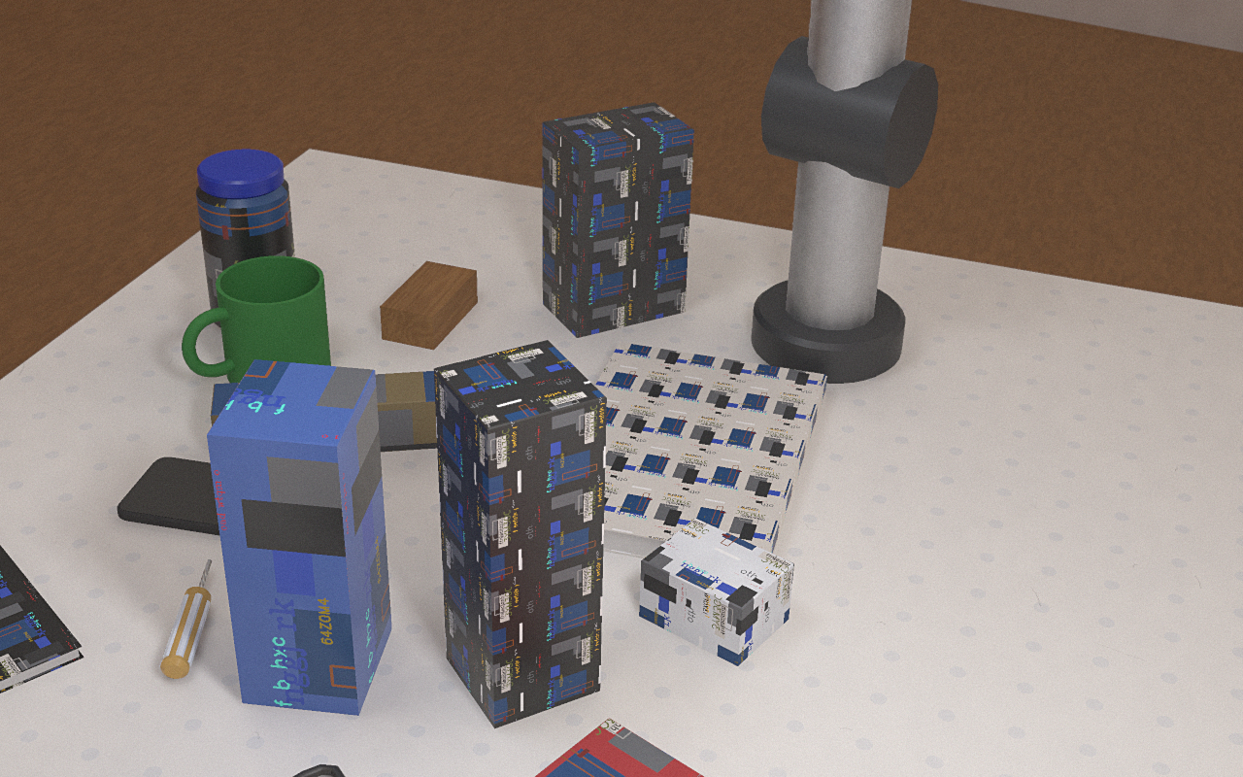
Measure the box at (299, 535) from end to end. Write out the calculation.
True size ~ 19.9 cm
Edge pixels: (288, 362), (311, 710)
Size in pixels = sqrt((311 - 288)**2 + (710 - 362)**2) = 349 px
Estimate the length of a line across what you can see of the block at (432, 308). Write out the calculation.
True size ~ 5.5 cm
Edge pixels: (406, 281), (453, 329)
Size in pixels = sqrt((453 - 406)**2 + (329 - 281)**2) = 67 px
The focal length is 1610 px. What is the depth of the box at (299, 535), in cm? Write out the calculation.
Distance = focal length * true size / size in pixels = 1610 * 19.9 / 349 = 91.8 cm
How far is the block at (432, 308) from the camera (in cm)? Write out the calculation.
Distance = focal length * true size / size in pixels = 1610 * 5.5 / 67 = 132.2 cm
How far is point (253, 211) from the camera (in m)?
1.212
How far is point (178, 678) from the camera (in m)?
0.928
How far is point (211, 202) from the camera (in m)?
1.212
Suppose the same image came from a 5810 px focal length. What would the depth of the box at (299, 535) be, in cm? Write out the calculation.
Distance = focal length * true size / size in pixels = 5810 * 19.9 / 349 = 331.3 cm
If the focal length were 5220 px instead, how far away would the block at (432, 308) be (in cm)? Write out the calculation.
Distance = focal length * true size / size in pixels = 5220 * 5.5 / 67 = 428.5 cm
